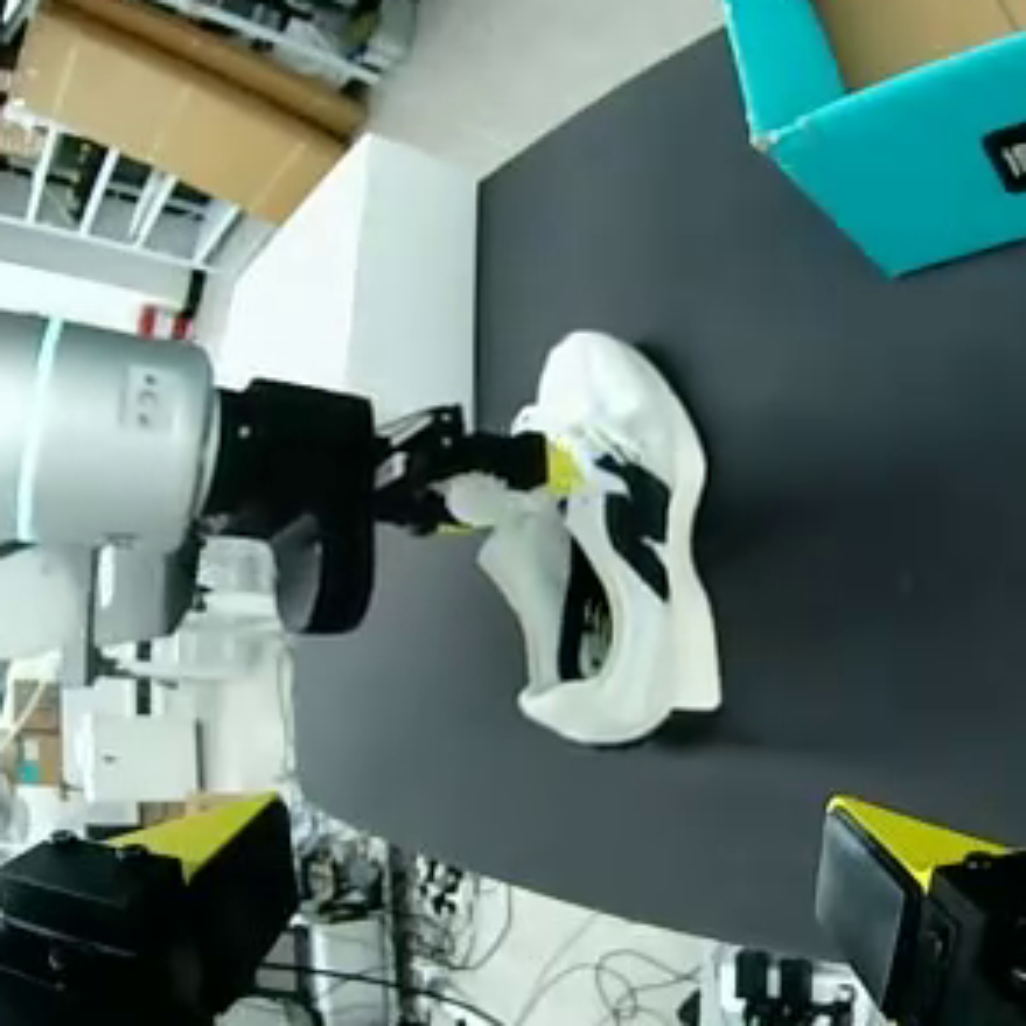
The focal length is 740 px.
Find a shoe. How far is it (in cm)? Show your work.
Location: (583, 548)
Opposite edges: (483, 546), (689, 533)
Size in the image = sqrt((689 - 483)^2 + (546 - 533)^2) = 206 px
Actual size ≈ 13.3 cm
Depth = focal length * actual size / size in the image = 740 * 13.3 / 206 = 47.8 cm
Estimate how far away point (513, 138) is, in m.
2.122
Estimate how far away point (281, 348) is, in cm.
72.3
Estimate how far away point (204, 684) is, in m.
3.588
